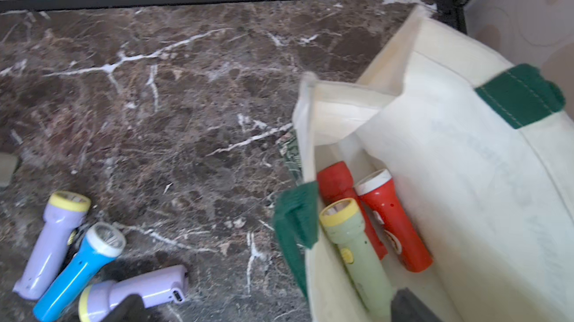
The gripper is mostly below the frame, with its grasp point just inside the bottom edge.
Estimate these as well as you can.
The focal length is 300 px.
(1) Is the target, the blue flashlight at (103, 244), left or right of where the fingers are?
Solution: Left
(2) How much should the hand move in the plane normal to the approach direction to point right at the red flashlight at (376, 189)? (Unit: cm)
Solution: 12.8 cm right; 11.9 cm down
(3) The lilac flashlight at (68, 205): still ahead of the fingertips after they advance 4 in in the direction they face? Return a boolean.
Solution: True
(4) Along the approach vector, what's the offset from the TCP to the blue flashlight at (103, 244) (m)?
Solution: 0.202 m
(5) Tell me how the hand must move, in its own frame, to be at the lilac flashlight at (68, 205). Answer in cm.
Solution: 25.1 cm left; 14.4 cm down; 23.1 cm forward
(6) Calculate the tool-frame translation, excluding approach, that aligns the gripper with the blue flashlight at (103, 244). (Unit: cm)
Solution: 20.0 cm left; 17.5 cm down
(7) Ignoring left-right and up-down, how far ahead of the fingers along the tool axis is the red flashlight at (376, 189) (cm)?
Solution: 23.2 cm
